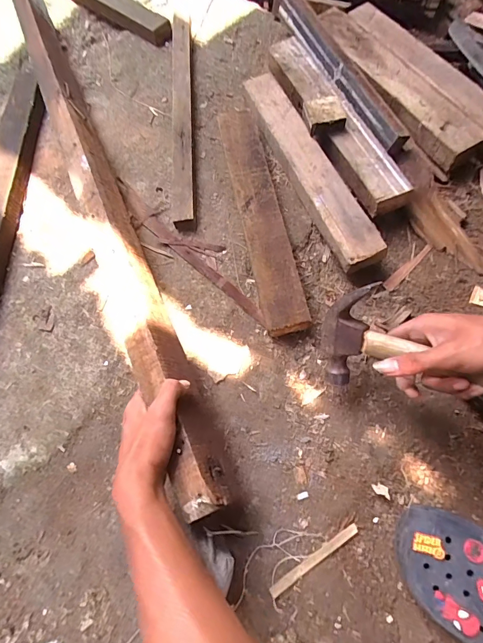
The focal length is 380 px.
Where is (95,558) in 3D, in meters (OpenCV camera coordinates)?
(-0.171, 0.277, 0.441)

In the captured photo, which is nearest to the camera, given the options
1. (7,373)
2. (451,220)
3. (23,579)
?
(23,579)

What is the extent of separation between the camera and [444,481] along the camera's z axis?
46.0 centimetres

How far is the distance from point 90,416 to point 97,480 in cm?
8.1

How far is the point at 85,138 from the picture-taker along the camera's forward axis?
582 millimetres

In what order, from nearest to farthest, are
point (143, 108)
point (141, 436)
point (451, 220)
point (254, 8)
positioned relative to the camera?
point (141, 436), point (451, 220), point (143, 108), point (254, 8)

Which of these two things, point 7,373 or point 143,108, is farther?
point 143,108

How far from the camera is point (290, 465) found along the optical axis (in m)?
0.467

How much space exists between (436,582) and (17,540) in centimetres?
47.7

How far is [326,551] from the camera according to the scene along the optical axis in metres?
0.434

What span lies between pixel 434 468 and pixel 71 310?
1.756 ft

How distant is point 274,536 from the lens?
1.435ft

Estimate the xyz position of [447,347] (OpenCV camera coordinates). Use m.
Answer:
(0.185, 0.023, 0.337)

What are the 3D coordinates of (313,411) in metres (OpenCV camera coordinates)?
(0.095, 0.118, 0.493)

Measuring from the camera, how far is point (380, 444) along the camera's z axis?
469 mm

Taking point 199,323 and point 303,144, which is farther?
point 303,144

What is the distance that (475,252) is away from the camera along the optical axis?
56.2 centimetres

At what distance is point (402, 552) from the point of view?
416 millimetres

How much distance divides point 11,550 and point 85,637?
0.434 ft

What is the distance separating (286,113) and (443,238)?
32.1cm

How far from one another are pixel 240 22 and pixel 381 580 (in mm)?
994

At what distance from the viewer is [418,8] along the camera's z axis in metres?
0.738

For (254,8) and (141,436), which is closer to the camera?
(141,436)
